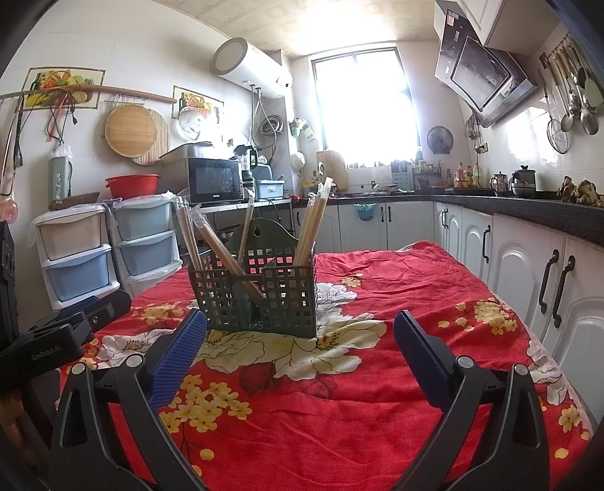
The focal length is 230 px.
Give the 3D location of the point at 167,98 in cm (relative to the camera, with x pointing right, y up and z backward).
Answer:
(-92.0, 104.2, -116.0)

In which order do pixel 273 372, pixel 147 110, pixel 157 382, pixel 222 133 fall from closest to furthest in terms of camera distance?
pixel 157 382, pixel 273 372, pixel 147 110, pixel 222 133

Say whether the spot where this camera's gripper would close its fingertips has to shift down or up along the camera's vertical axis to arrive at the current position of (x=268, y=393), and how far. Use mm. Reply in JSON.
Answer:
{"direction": "down", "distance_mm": 108}

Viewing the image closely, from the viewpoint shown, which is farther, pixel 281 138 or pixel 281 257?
pixel 281 138

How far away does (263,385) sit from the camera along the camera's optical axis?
20.8 centimetres

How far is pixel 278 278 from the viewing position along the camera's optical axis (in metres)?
0.282

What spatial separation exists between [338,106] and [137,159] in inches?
88.01

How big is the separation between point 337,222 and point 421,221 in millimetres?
717

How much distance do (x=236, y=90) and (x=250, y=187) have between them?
1.175 metres

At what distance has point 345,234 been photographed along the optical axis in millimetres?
1972

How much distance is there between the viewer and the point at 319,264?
599 mm

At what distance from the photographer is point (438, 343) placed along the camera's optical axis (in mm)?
76

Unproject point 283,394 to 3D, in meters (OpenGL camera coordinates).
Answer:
(-0.016, -0.143, -0.195)

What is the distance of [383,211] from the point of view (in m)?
1.791

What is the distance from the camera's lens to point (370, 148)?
7.538ft

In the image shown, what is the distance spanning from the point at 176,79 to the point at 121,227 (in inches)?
49.90

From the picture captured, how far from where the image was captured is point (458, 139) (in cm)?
176.1

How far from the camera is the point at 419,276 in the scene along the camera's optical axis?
0.428m

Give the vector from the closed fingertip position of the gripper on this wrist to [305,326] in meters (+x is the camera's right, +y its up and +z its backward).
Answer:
(0.007, -0.065, -0.162)

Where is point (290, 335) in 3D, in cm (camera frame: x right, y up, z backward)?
(-1.2, -11.5, -29.1)

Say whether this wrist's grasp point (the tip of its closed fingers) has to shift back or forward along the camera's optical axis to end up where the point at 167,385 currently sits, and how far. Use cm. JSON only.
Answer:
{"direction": "back", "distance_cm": 6.4}

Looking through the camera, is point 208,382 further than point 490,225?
No

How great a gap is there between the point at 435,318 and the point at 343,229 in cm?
172.9

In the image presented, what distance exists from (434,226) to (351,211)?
28.11 inches

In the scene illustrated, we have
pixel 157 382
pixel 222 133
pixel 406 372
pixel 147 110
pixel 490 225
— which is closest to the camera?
pixel 157 382

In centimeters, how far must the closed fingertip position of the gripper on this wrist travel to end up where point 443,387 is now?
8.7

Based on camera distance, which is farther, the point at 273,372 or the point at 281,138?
the point at 281,138
